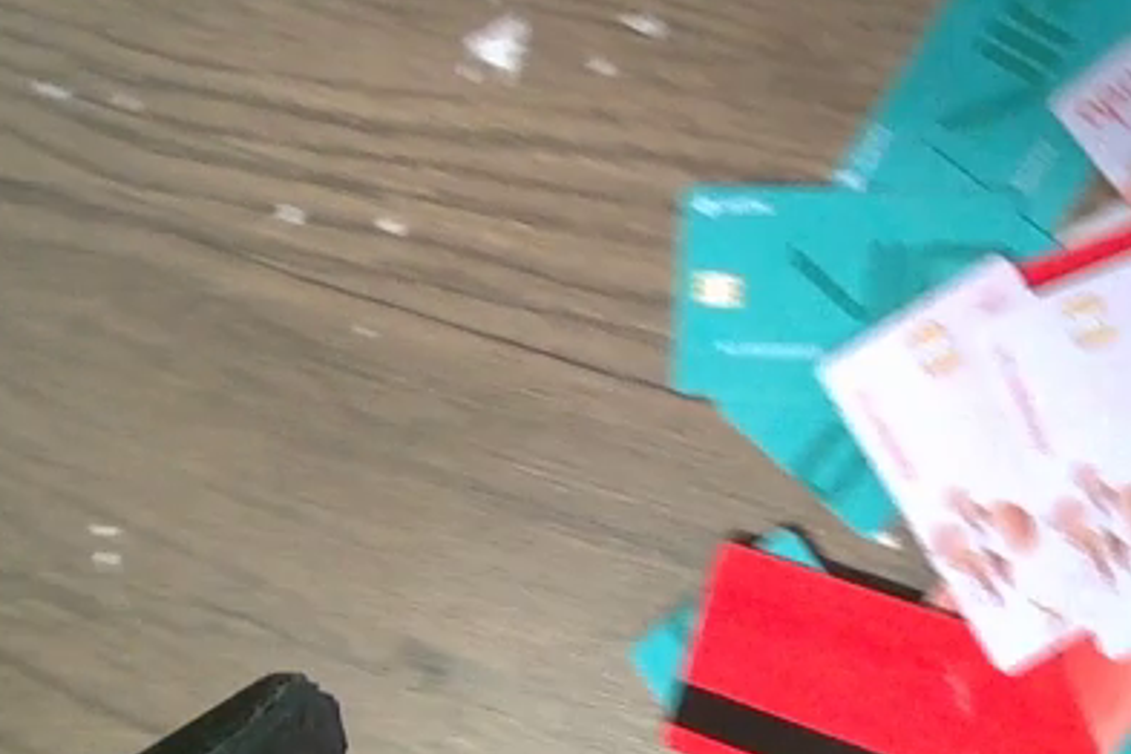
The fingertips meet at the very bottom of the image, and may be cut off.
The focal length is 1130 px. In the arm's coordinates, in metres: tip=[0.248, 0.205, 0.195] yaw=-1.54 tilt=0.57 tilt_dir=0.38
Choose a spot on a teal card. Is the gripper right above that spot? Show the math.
Teal card: at (1037, 4)
Spot straight below the gripper: (910, 553)
Error right in the image ≈ 0.033 m
Error up in the image ≈ 0.136 m
Image right, in the arm's axes = (cos(yaw), sin(yaw)) = (cos(-1.54), sin(-1.54)) = (0.031, -1.000)
Image up, in the arm's axes = (-sin(yaw), cos(yaw)) = (1.000, 0.031)
Move = error right × image right + error up × image up = 0.033 × (0.031, -1.000) + 0.136 × (1.000, 0.031) = (0.137, -0.029) m
New position = tip + move = (0.248, 0.205) + (0.137, -0.029) = (0.385, 0.176) m
Length of the move = √(0.137² + (-0.029)²) = 0.140 m
Lined up (within 0.02 m)? 0.140 ≥ 0.02, so no
